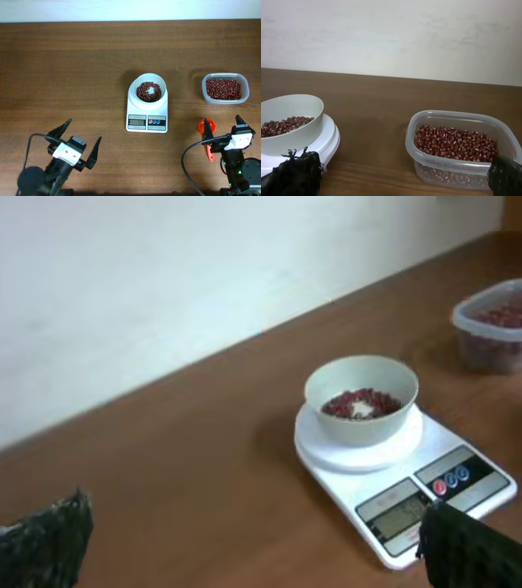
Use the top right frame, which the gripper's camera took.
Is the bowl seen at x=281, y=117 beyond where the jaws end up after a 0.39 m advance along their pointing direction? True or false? false
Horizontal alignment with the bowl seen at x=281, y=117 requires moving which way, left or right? Left!
